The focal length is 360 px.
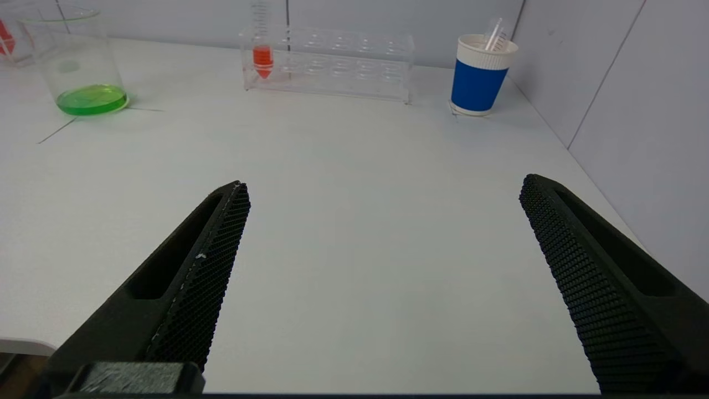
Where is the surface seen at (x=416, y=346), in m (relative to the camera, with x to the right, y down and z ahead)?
(0.038, 0.090, 0.228)

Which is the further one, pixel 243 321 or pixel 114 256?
pixel 114 256

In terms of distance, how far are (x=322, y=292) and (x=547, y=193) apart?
0.180 metres

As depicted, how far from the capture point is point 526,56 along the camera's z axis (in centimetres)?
58.3

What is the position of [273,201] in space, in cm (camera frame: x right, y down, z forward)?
(-7.5, -0.2, 32.7)

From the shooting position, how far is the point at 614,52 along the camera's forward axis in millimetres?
375

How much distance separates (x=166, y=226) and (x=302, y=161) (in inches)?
5.77

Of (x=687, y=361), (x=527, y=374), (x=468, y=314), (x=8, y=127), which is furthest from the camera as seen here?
(x=8, y=127)

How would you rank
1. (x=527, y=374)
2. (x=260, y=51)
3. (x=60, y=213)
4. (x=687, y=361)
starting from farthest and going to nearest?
1. (x=260, y=51)
2. (x=60, y=213)
3. (x=527, y=374)
4. (x=687, y=361)

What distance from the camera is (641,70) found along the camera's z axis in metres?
0.338

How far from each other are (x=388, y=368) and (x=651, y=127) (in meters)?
0.316

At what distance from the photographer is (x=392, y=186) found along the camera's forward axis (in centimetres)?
35.9

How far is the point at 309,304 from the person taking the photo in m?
0.246

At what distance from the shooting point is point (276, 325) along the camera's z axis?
0.760ft

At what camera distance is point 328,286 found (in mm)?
258

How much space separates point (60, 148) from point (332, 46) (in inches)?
17.75

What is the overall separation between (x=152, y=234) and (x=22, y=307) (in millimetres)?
87

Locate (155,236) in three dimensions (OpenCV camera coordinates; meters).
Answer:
(-0.159, 0.025, 0.283)

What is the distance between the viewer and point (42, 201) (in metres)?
0.304

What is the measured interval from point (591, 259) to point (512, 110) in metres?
0.503

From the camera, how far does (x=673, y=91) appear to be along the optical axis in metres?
0.301

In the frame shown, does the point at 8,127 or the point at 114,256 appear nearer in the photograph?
the point at 114,256

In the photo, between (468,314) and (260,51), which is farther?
(260,51)
